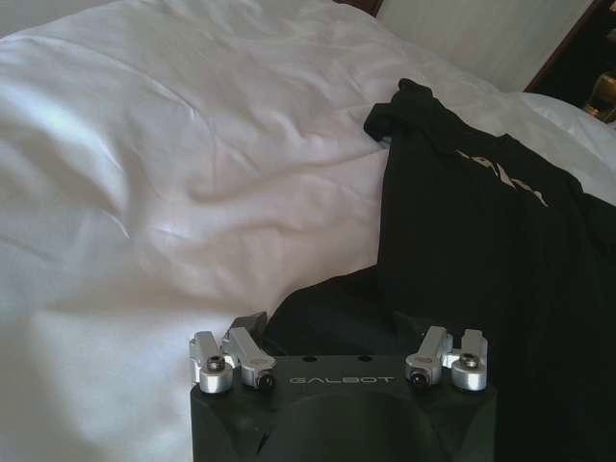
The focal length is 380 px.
(1) what depth is the point at column 425, row 33 at
A: 1.49 m
B: 0.70 m
C: 6.72 m
D: 3.16 m
Solution: D
(2) I want the depth gap: how far behind the point at column 93, row 254 is the point at column 446, row 40?
A: 2.98 m
B: 8.19 m
C: 1.80 m
D: 4.94 m
Solution: A
(3) Please report the distance between the lens and the point at column 500, row 92.
A: 0.72 m
B: 2.80 m
C: 1.42 m
Solution: C
(4) Quick check: how far is the point at column 500, row 92 from the point at column 93, row 254?
A: 3.31 m
B: 2.29 m
C: 1.59 m
D: 4.79 m
Solution: C
(5) What distance separates the point at column 548, row 18 from the camera?
A: 3.03 m
B: 10.80 m
C: 5.72 m
Solution: A
(6) The point at column 500, row 64 — depth?
A: 12.27 m
B: 3.25 m
C: 7.88 m
D: 5.06 m
Solution: B
(7) Checking: how far is the point at column 570, row 214 from my camera right now?
A: 1.18 m
B: 0.57 m
Solution: B
(8) In the actual world, the point at column 425, row 33 is how far from the point at column 570, row 214?
A: 5.14 m
B: 8.41 m
C: 13.75 m
D: 3.14 m
Solution: D
